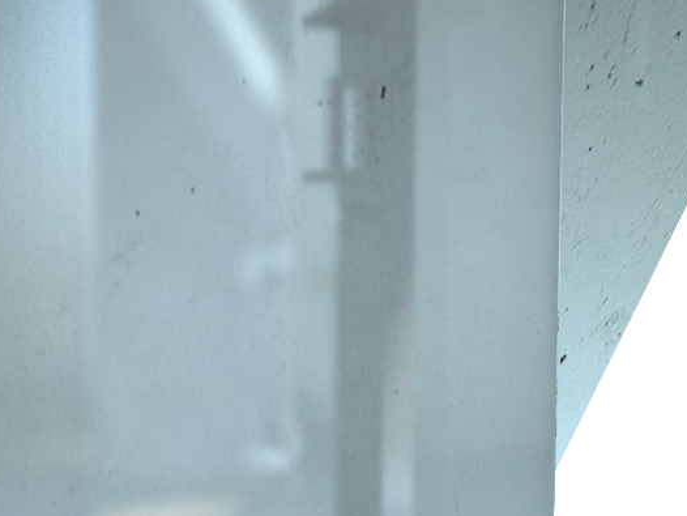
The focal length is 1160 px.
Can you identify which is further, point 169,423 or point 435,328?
point 435,328

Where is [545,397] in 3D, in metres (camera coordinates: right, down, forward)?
(0.29, 0.20, 1.64)

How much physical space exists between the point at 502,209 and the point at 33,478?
71cm

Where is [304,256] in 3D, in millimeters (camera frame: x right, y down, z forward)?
(-50, -1, 1501)

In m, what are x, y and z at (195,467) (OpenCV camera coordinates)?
(-0.19, 0.26, 1.46)

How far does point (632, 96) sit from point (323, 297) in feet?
1.54

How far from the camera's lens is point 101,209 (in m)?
1.41

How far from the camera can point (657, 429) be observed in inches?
55.6

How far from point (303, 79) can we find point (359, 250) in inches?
9.1

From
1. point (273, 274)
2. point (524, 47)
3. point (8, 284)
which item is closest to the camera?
point (8, 284)

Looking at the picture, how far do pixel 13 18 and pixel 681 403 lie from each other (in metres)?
0.90

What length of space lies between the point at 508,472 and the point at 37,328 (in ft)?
2.23

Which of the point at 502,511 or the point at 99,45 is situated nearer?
the point at 99,45

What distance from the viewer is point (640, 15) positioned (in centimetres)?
145

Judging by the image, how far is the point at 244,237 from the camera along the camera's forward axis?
4.83 feet

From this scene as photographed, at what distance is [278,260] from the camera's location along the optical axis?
1.49 m

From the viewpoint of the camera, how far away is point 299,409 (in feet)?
4.94

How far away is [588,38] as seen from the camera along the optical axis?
1561 millimetres

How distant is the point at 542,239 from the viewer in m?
1.63

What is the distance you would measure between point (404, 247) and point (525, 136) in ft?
0.78

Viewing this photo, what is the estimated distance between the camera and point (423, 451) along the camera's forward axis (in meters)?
1.57

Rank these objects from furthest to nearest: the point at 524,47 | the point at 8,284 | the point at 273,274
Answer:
the point at 524,47
the point at 273,274
the point at 8,284

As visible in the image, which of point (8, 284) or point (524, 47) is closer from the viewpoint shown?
point (8, 284)
